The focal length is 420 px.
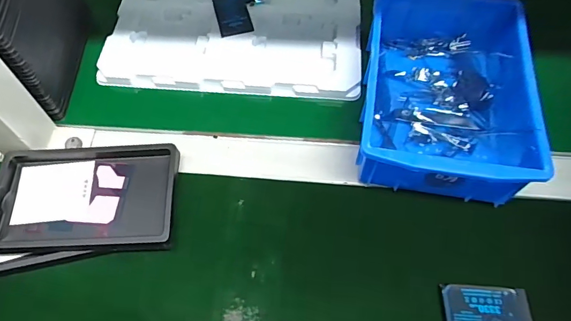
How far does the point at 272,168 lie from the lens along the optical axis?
1.253 feet

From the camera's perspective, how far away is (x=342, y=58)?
442mm

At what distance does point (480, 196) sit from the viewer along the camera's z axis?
0.360 meters

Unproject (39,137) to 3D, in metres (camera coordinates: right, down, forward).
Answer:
(-0.232, -0.021, 0.372)

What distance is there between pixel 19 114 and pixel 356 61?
0.325m

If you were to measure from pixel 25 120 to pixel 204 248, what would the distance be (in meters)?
0.196

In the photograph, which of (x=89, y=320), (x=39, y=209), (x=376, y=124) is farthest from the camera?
(x=376, y=124)

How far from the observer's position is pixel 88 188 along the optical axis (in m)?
0.356

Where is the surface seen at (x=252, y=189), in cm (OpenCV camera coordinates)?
(-3.1, 2.6, 37.3)

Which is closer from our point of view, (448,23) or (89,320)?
(89,320)

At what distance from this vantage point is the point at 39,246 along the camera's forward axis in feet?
1.102

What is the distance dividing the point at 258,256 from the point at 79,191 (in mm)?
168

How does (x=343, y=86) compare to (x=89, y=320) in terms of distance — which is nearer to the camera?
(x=89, y=320)

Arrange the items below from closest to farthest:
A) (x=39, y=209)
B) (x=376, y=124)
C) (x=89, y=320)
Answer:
(x=89, y=320) < (x=39, y=209) < (x=376, y=124)

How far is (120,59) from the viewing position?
438mm

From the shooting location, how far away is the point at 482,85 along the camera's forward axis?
16.68 inches

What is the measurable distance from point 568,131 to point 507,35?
144 millimetres

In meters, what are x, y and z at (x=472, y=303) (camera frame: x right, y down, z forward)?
(0.139, 0.107, 0.333)

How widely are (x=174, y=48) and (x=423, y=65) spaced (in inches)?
10.42

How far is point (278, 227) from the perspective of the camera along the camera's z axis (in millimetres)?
359

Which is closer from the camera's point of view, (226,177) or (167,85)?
(226,177)

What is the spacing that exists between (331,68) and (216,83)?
0.394 feet

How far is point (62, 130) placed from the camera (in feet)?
1.309
